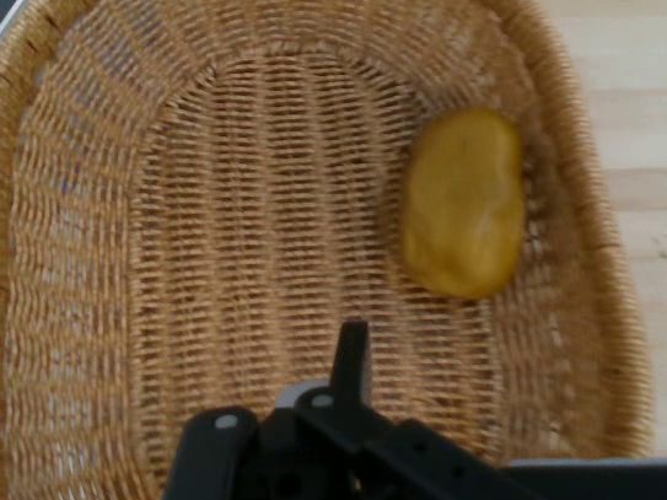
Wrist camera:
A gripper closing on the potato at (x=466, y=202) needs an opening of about 5.4cm.
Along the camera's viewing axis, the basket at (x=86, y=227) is 36.1cm out.
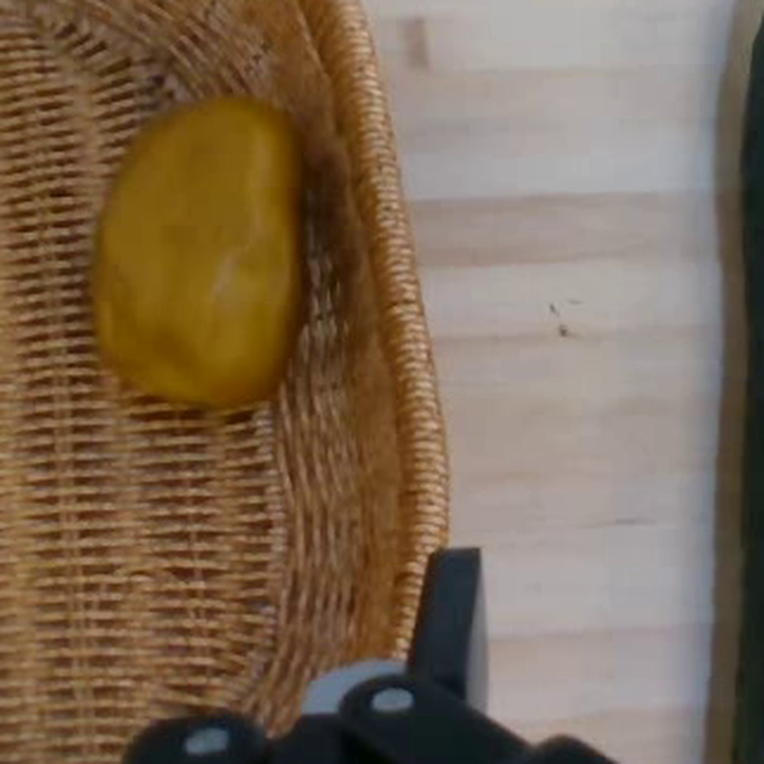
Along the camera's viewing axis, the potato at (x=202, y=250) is 39.2cm out.
